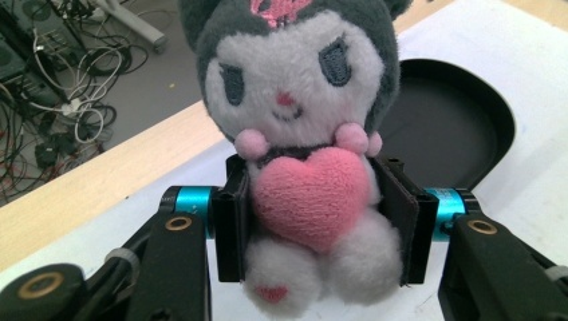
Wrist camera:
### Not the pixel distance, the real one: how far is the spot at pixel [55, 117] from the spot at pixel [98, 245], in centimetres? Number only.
120.5

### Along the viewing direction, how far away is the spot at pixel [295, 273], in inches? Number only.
2.8

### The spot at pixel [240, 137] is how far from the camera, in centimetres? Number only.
7.1

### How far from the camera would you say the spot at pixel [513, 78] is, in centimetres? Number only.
36.5

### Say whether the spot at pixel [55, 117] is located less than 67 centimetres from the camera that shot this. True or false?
False.

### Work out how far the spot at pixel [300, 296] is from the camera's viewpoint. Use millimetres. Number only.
71

